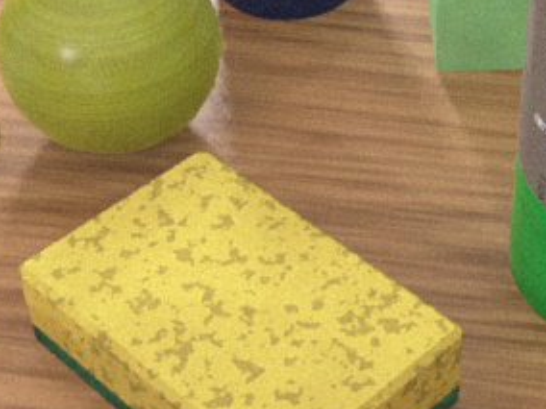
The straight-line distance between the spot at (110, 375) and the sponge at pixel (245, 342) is 3.7 cm.
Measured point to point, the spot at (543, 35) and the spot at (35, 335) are 15.7 cm apart.
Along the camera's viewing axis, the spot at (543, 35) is 33.0 cm out.
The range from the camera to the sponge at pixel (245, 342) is 34.7 cm.
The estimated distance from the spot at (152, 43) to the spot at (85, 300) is 8.2 cm.
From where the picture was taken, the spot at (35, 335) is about 38.7 cm away.
